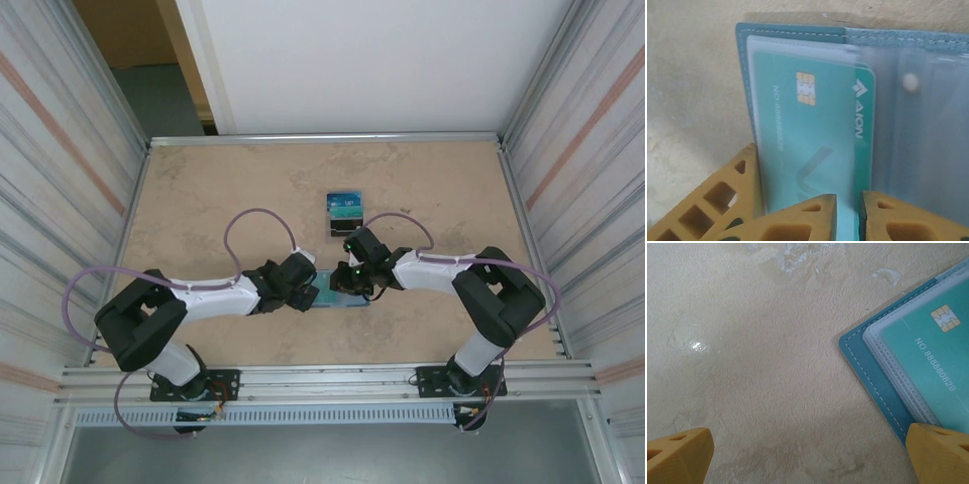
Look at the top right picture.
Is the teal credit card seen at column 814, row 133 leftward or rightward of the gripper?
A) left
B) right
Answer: A)
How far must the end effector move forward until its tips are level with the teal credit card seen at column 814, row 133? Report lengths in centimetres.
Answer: 1.8 centimetres
